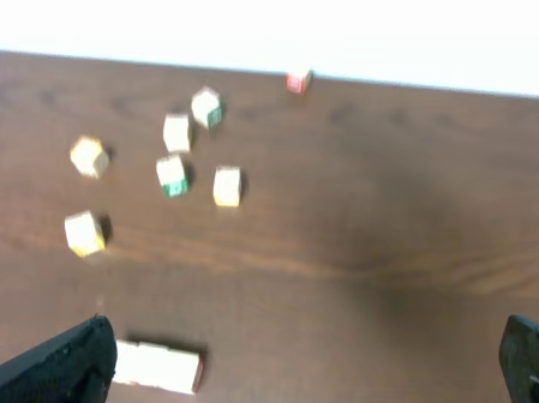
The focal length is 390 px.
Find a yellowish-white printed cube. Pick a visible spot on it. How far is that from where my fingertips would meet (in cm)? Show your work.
Where the fingertips would meet: at (300, 351), depth ≈ 9.5 cm
Yellowish-white printed cube: at (90, 157), depth ≈ 49.3 cm
Ahead = object depth - fingertip depth = 49.3 - 9.5 = 39.8 cm
Right of the fingertips ≈ -26.8 cm
Down from the fingertips ≈ -9.9 cm
Straight-line distance = √(ahead² + right² + down²) = √(39.8² + (-26.8)² + (-9.9)²) = 49.0 cm
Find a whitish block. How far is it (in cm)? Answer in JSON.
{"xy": [151, 365], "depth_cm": 37.2}
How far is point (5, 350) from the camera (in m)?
0.398
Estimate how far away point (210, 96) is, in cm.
56.0
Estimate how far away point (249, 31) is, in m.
0.575
